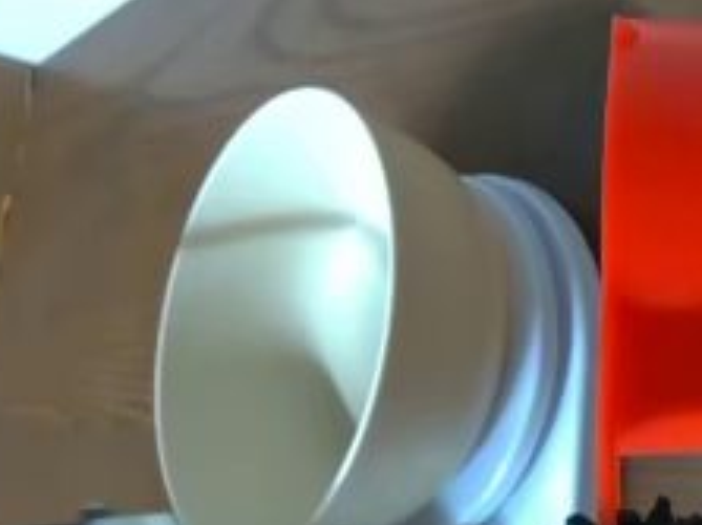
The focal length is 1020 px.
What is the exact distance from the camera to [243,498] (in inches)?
15.92

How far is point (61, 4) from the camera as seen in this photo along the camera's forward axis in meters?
0.96

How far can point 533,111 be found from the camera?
429 mm

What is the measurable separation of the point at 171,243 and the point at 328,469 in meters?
0.35

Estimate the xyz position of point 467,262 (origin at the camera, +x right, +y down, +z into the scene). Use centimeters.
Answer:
(3.8, 0.0, 33.4)

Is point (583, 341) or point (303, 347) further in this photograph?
point (303, 347)

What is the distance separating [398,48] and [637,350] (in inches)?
17.95

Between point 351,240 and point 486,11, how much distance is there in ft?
0.42

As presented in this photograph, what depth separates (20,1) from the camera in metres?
0.97

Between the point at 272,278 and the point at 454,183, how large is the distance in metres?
0.12

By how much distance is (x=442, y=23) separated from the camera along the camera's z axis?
50.2cm

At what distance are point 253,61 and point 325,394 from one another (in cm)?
30.6

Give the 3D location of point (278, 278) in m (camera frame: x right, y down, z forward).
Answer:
(-0.028, 0.007, 0.447)

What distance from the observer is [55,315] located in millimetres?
929

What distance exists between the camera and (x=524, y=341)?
34.8cm

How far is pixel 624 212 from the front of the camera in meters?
0.09

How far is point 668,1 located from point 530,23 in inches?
3.25

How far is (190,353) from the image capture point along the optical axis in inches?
17.29

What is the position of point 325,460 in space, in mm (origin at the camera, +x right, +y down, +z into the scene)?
(-8, 80, 425)

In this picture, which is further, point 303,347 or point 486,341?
point 303,347
